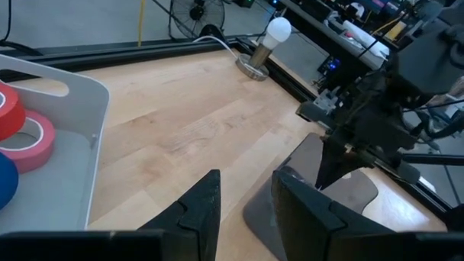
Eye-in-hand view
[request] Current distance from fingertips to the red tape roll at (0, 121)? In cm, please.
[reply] 22.8
